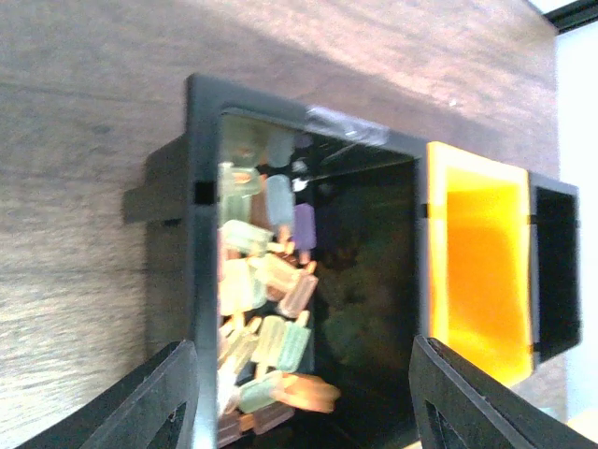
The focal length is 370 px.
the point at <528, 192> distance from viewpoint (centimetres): 25
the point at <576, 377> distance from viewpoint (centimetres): 56
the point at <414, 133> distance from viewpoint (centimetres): 31
